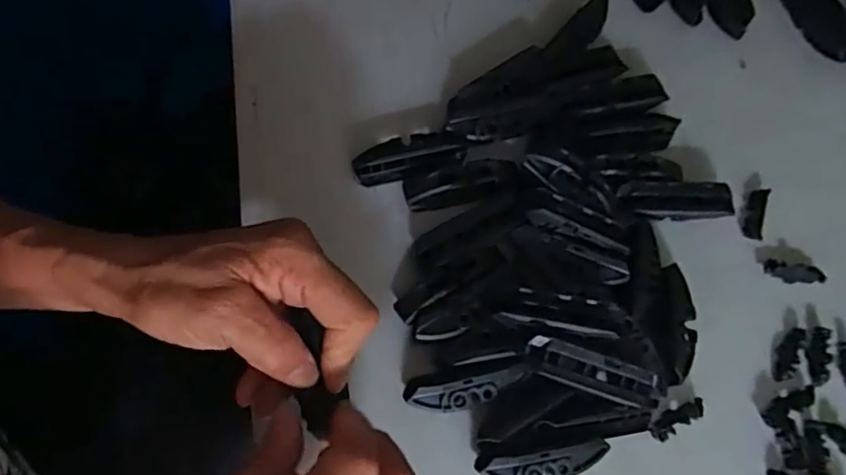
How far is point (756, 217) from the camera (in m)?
0.396
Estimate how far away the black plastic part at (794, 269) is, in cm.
38.6
